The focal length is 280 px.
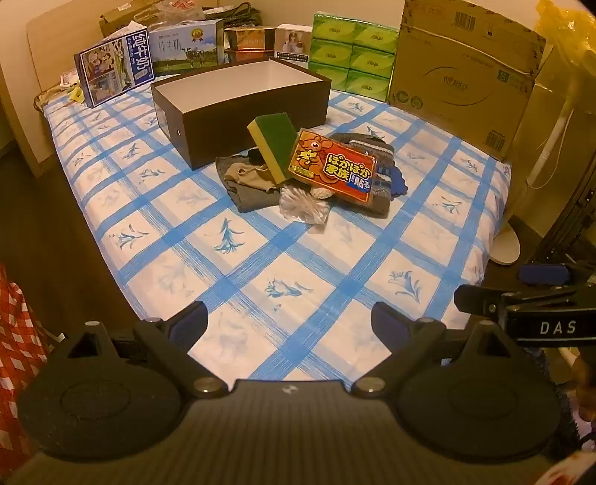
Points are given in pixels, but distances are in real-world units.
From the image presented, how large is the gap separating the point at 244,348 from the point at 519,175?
1.200 m

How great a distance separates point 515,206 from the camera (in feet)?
2.939

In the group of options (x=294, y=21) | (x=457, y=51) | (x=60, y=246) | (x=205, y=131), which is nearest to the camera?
(x=205, y=131)

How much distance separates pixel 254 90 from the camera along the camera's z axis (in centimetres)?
71.2

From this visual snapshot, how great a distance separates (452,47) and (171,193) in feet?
2.497

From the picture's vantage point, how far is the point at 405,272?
1.212 feet

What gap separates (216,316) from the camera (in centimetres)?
31.8

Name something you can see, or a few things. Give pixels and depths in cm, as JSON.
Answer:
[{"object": "big cardboard carton", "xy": [462, 75], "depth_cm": 53.9}]

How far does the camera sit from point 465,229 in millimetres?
429

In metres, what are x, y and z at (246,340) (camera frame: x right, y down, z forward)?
(-0.050, 0.119, 0.302)

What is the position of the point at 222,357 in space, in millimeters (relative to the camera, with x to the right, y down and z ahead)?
(-76, 136, 286)

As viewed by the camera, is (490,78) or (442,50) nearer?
(490,78)

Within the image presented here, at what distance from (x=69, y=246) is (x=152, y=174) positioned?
0.927m

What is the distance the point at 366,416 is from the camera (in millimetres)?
49

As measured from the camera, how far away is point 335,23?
2.121 feet

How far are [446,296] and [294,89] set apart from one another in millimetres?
465

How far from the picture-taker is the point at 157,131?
1.927 feet

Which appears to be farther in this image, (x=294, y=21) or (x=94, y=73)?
(x=294, y=21)
